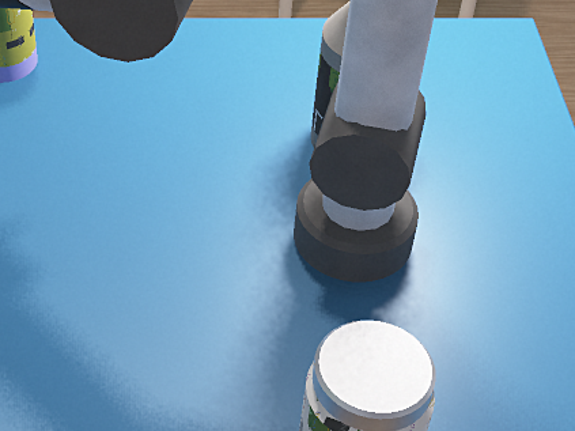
The jar located at x=362, y=427 is how far from the camera?
A: 508 mm
B: 116 mm
C: 243 mm
A
From the camera's point of view, is the spot at pixel x=373, y=316 or the spot at pixel x=143, y=116 farther away?
A: the spot at pixel x=143, y=116
B: the spot at pixel x=373, y=316
A
I wonder if the spot at pixel x=336, y=18 is further away from the camera than the spot at pixel x=375, y=26.
A: No
B: Yes
B
The spot at pixel x=99, y=276 is how far from the camera?
A: 2073 mm
B: 1448 mm
C: 1012 mm
D: 707 mm
D
Of the spot at pixel x=567, y=222 and the spot at pixel x=377, y=204, is the latter farther from the camera?
A: No
B: Yes
A
Measure the straight-line distance from the spot at pixel x=567, y=222 to the jar located at x=362, y=427.
A: 2618 mm
B: 320 mm
C: 1299 mm
D: 644 mm
B
Judging from the image, how far is the spot at pixel x=143, y=116 from the spot at pixel x=375, y=26?
A: 511 mm
B: 275 mm
C: 148 mm
B
